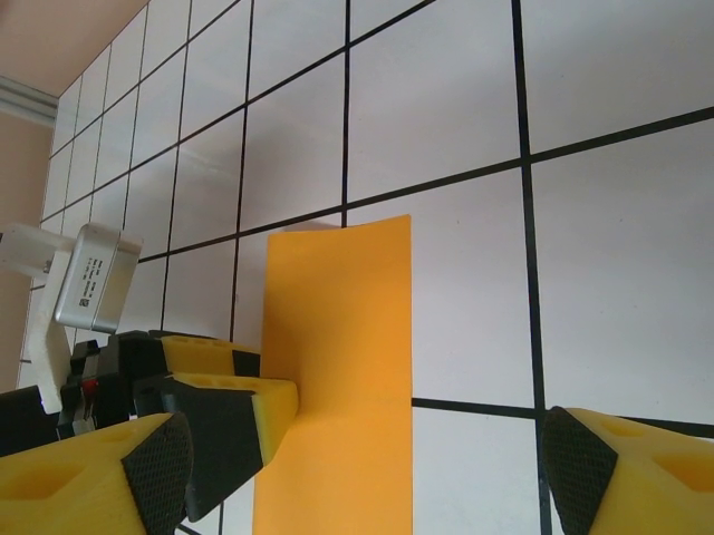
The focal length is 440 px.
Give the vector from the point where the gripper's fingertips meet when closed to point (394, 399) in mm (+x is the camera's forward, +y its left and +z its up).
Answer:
(112, -15, -25)

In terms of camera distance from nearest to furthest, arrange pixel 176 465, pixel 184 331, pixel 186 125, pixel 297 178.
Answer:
1. pixel 176 465
2. pixel 297 178
3. pixel 184 331
4. pixel 186 125

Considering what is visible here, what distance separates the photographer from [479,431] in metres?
0.177

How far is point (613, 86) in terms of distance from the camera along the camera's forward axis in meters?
0.162

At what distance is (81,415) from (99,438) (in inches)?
4.47

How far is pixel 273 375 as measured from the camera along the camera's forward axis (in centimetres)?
26.0

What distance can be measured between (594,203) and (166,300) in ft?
1.043

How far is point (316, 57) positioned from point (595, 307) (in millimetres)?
222

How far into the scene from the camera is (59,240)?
184mm

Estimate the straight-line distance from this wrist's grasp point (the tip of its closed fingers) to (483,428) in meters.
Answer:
0.100

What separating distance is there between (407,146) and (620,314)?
124mm

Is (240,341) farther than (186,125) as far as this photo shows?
No

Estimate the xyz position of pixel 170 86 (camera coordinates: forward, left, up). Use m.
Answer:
(0.415, 0.177, 0.177)

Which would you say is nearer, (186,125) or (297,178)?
(297,178)

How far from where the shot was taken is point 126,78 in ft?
1.629

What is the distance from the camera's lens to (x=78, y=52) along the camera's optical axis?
590mm

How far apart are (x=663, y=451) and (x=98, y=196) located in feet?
1.844

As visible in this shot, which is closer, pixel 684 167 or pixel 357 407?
pixel 684 167

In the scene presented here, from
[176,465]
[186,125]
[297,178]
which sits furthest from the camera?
[186,125]

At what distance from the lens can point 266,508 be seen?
250mm

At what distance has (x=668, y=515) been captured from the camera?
57 millimetres

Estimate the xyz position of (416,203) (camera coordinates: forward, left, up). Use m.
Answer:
(0.213, -0.029, 0.033)

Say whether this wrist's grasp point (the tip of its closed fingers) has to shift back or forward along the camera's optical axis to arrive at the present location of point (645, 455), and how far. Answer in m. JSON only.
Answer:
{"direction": "back", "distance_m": 0.024}

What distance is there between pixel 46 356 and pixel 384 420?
0.148 metres

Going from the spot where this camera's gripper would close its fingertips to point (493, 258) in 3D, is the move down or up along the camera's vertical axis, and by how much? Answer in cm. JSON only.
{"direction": "up", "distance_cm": 4.0}

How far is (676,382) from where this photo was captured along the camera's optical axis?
0.452 feet

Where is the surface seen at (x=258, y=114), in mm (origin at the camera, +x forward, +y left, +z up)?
(312, 70, 112)
